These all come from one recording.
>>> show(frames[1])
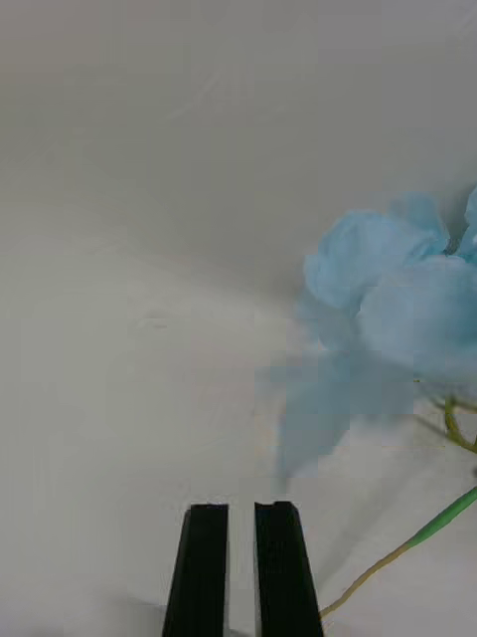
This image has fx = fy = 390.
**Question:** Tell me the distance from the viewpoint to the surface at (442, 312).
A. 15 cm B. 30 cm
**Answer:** A

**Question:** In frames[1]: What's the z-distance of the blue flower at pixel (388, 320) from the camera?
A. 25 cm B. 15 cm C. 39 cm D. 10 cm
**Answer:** B

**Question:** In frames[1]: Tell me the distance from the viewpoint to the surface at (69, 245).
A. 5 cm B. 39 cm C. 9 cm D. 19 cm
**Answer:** D

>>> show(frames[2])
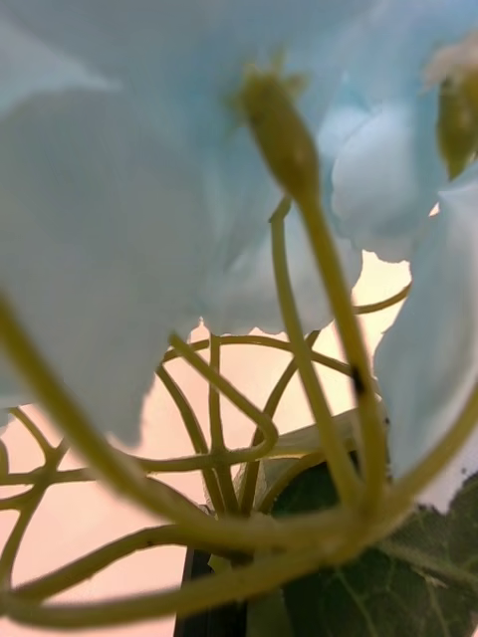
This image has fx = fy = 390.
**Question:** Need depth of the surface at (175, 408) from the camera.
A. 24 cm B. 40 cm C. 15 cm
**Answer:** B

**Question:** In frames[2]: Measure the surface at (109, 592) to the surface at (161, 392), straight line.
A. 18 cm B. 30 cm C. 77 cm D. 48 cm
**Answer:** A

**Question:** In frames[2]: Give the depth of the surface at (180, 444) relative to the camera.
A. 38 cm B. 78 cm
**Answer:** A

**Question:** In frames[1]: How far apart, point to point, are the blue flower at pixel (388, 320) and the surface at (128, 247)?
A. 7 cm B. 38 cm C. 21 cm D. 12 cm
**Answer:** D

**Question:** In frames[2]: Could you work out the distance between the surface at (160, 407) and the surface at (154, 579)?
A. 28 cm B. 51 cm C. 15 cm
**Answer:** C

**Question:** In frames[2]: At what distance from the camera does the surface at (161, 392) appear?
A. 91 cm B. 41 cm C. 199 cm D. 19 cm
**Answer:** B

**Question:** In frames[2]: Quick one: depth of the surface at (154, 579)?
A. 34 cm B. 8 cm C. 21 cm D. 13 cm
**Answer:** A

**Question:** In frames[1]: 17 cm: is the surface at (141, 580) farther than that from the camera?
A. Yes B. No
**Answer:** A

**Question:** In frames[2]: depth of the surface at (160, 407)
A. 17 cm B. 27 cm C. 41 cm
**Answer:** C

